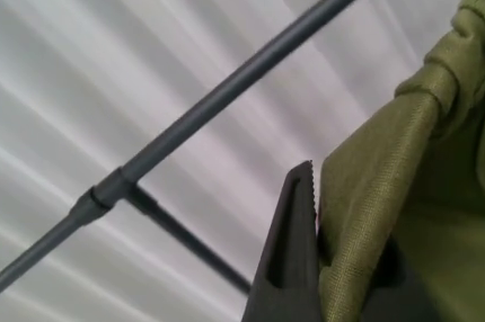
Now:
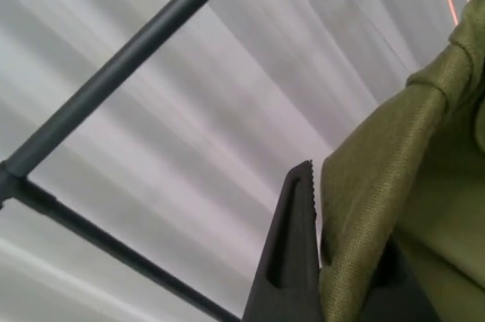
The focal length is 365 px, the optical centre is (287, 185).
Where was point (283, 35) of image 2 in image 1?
[364, 43]
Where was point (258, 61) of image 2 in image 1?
[336, 68]
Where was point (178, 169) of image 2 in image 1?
[248, 166]
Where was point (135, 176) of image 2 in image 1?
[208, 169]
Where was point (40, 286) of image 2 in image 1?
[115, 259]
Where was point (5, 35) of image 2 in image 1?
[110, 34]
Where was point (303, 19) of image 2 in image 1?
[387, 28]
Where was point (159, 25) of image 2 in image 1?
[268, 54]
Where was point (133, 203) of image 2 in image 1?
[203, 193]
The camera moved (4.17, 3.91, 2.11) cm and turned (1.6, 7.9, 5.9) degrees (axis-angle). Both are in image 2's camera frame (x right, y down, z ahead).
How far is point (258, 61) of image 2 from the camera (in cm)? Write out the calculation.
Match in image 1: (336, 68)
Lens distortion: small
Without the rotation = (336, 68) rotated by (-1.6, -7.9, -5.9) degrees = (274, 78)
Parallax in y = 78 - 61 = 17 px
Pixels from centre = 78 - 185 = -107 px
Depth = (focal length * move down - pixels from centre * move ahead) / parallax = (365 * 3.91 - (-107) * 2.11) / 17 = (1427.15 - (-225.77)) / 17 = 1652.92 / 17 = 97.2 cm
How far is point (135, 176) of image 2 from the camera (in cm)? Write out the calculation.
Match in image 1: (208, 169)
Lens distortion: small
Without the rotation = (208, 169) rotated by (-1.6, -7.9, -5.9) degrees = (153, 190)
Parallax in x = 153 - 135 = 18 px
Pixels from centre = 153 - 287 = -134 px
Depth = (focal length * move right - pixels from centre * move ahead) / parallax = (365 * 4.17 - (-134) * 2.11) / 18 = (1522.05 - (-282.74)) / 18 = 1804.79 / 18 = 100.3 cm
